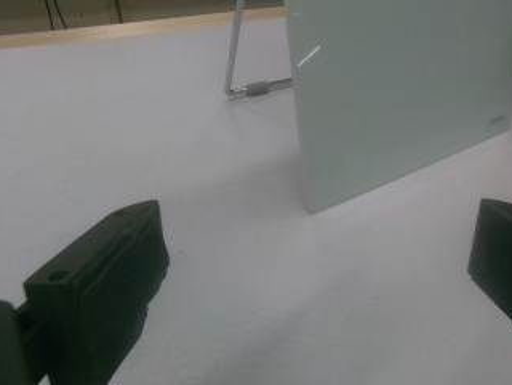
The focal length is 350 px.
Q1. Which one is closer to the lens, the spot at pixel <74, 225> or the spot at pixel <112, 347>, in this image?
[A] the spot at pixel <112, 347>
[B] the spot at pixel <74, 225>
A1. A

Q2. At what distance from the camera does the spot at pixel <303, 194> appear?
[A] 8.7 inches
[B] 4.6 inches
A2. A

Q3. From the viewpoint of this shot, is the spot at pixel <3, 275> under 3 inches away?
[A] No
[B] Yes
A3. A

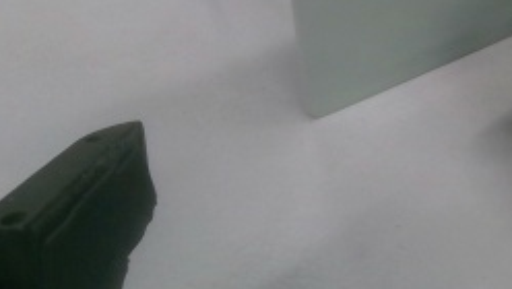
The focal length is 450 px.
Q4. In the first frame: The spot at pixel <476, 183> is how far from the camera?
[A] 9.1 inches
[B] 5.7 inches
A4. A

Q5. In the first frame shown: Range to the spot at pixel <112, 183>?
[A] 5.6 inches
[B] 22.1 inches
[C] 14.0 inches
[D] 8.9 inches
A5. D

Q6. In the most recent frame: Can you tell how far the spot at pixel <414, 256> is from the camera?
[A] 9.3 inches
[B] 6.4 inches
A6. B

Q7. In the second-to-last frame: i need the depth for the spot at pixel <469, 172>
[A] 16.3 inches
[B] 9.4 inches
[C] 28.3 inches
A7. B

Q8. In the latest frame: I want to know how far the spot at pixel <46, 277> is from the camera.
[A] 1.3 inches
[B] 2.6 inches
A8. B

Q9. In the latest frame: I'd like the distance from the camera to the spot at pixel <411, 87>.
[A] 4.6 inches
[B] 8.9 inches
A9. B

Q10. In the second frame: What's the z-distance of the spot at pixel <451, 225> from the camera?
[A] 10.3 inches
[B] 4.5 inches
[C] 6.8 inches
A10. C

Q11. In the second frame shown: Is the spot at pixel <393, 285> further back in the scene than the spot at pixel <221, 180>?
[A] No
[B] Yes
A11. A

